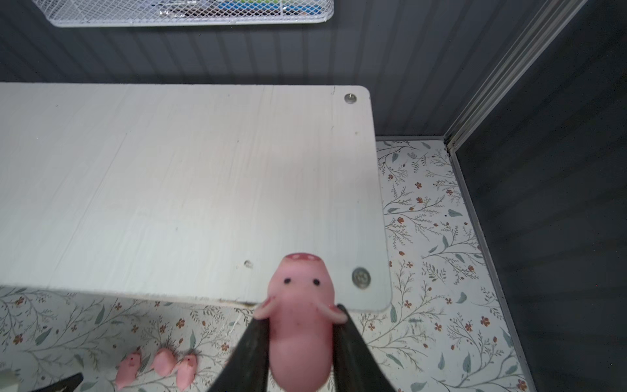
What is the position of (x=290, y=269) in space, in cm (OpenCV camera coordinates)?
(-0.5, 3.0, 8.9)

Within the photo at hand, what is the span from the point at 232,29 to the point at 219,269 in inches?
17.32

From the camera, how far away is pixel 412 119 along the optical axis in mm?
602

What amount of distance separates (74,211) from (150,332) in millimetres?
385

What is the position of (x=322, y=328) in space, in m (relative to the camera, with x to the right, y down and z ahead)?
(0.007, 0.047, 0.079)

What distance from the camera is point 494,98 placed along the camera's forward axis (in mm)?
503

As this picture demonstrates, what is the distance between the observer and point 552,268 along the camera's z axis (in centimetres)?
38.6

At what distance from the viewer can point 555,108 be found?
382mm

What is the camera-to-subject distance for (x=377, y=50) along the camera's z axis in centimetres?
44.8

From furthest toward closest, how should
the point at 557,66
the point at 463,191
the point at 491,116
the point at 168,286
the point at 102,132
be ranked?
the point at 463,191 → the point at 491,116 → the point at 557,66 → the point at 102,132 → the point at 168,286

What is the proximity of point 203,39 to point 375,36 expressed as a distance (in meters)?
0.339

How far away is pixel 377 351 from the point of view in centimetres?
41.5

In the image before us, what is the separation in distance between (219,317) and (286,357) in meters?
0.449

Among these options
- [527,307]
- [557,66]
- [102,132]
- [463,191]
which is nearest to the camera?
[102,132]

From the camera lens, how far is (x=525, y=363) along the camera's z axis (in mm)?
420

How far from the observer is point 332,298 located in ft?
0.281

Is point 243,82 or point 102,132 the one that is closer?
point 102,132

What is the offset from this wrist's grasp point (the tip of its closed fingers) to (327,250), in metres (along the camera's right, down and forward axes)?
(0.018, -0.011, 0.061)

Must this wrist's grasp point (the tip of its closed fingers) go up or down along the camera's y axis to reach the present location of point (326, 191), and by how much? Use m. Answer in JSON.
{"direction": "up", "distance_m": 0.050}

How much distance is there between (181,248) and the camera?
16.1 cm

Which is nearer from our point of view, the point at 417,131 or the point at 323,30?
the point at 323,30

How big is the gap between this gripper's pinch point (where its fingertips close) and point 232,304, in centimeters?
7.2

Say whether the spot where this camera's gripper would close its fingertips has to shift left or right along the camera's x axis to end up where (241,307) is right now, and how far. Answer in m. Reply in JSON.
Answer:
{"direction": "left", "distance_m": 0.039}

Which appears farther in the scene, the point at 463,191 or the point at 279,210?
the point at 463,191

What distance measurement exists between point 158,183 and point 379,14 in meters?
0.443

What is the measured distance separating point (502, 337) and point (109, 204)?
63.8 centimetres

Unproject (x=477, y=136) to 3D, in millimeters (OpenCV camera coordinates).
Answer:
(453, -132, 564)
